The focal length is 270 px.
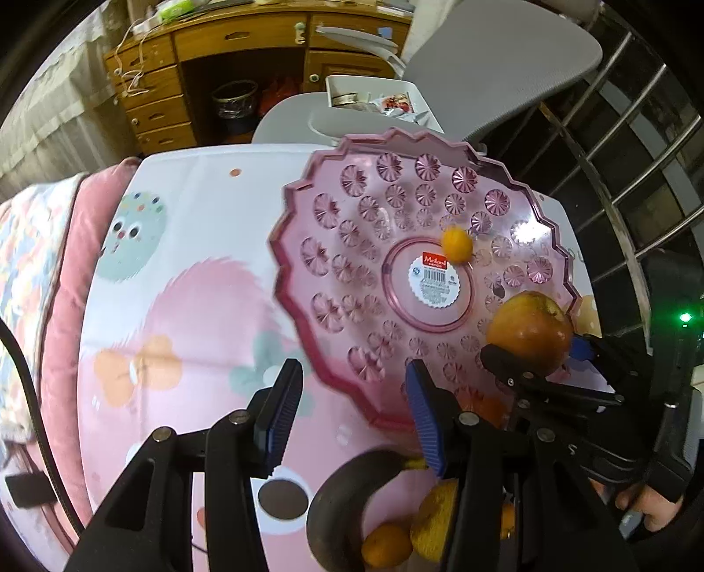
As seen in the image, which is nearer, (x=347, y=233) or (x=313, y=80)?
(x=347, y=233)

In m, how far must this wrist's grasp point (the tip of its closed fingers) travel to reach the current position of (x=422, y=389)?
0.044

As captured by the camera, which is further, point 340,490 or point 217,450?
point 340,490

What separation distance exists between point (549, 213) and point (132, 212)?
0.574 meters

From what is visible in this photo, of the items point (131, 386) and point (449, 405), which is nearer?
point (449, 405)

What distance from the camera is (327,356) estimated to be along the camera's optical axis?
14.7 centimetres

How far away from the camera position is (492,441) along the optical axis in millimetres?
64

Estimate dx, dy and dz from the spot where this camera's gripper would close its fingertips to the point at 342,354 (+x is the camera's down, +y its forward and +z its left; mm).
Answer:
(-1, 31, 5)

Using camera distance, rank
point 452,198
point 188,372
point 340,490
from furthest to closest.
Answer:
point 452,198
point 188,372
point 340,490

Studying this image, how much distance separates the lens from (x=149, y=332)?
0.193 m

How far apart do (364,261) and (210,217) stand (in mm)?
161

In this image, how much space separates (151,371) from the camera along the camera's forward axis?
18.3 centimetres

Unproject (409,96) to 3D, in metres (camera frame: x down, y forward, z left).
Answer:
(-0.545, 0.570, -0.160)

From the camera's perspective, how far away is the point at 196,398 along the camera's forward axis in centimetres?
18.4

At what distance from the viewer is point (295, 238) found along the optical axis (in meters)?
0.176

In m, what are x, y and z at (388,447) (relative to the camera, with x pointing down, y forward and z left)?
(0.120, 0.194, -0.031)

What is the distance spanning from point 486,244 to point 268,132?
0.580 m

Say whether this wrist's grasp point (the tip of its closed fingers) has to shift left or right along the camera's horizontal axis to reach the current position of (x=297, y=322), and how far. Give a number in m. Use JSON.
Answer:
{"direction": "left", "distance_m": 0.030}

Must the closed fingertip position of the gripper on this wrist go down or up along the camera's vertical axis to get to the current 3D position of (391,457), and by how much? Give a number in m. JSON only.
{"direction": "down", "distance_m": 0.084}

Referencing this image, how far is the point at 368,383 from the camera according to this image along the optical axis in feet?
0.506

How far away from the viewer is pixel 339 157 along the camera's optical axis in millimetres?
204

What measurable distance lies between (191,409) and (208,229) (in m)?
0.167

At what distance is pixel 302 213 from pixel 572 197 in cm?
58.6

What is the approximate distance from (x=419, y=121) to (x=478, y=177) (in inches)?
16.36

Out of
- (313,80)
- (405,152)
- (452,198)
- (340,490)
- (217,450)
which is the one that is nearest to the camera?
(217,450)

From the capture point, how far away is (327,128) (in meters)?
0.271

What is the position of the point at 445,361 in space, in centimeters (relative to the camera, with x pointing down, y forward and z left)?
(5.1, 20.7, -7.7)
